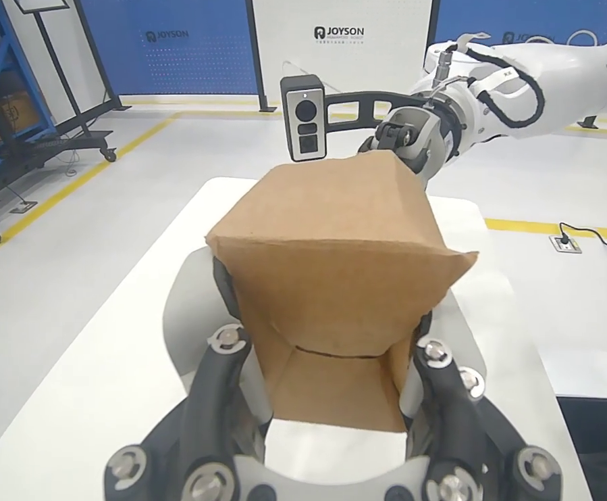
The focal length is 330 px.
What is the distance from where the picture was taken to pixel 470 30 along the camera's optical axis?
2.43 m

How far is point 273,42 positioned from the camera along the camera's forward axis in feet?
9.24

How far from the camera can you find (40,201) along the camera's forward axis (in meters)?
2.03

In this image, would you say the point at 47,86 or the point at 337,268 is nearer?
the point at 337,268

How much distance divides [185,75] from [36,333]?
272.4 cm

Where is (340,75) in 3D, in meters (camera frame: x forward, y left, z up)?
(2.864, -0.323, 1.517)

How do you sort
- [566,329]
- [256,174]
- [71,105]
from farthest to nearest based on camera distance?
[71,105], [256,174], [566,329]

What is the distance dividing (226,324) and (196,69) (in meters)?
3.55

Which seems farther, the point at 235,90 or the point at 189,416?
the point at 235,90

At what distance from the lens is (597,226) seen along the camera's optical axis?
1523 mm

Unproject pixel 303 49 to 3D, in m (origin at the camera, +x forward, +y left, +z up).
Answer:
(2.794, -0.001, 1.686)

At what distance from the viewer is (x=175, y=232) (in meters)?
0.60

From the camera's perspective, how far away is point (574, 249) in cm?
140.5

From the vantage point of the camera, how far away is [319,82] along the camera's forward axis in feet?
0.90

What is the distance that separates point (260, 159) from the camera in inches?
90.68

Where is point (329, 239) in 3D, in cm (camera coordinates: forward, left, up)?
(9.4, -0.8, 0.3)

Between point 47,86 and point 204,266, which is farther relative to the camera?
point 47,86

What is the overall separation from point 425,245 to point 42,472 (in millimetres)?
416

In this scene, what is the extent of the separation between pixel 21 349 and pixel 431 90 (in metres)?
1.51

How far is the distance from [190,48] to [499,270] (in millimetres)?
3326

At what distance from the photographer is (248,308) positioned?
11.8 cm

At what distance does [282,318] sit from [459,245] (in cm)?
52.4

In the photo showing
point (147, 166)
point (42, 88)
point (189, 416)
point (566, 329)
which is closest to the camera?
point (189, 416)
